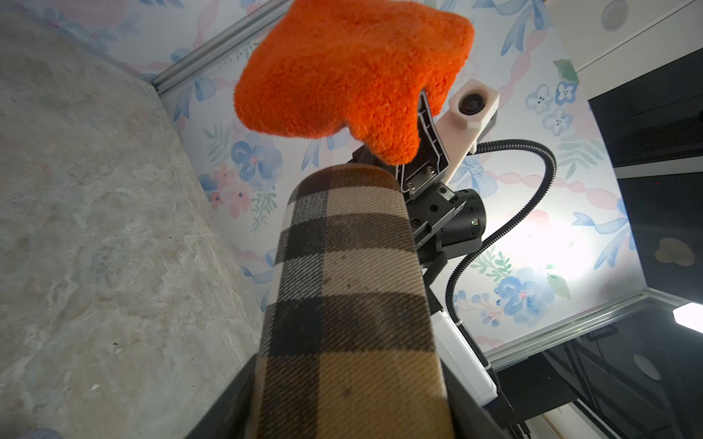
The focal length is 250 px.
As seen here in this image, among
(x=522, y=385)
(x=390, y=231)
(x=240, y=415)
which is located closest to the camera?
(x=240, y=415)

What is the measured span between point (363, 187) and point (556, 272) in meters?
0.770

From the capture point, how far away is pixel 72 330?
0.289m

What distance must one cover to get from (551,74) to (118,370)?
98.0 cm

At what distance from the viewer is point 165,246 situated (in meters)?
0.461

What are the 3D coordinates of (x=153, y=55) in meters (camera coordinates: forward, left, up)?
(0.601, 0.471, 0.385)

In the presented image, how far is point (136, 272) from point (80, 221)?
3.80 inches

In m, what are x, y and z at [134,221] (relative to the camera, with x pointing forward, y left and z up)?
(0.422, 0.363, 0.004)

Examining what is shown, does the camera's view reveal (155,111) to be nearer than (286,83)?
No

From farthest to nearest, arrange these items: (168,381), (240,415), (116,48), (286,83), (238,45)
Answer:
(238,45) > (116,48) > (168,381) > (286,83) > (240,415)

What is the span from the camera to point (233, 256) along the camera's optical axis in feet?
2.122

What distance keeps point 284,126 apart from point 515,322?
792 mm

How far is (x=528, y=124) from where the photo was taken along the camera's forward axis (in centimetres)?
61.0

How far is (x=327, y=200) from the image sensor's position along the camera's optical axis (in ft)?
0.363

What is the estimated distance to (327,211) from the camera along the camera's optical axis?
0.107 m

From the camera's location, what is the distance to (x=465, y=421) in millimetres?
72

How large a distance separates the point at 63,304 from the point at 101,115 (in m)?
0.341

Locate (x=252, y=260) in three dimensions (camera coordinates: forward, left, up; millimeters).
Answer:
(719, 274, -101)

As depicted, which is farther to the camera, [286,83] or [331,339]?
[286,83]

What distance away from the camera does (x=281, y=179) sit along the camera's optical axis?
69.1 centimetres

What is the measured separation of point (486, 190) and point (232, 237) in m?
0.705

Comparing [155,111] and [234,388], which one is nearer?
[234,388]

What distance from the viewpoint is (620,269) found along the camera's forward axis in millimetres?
629
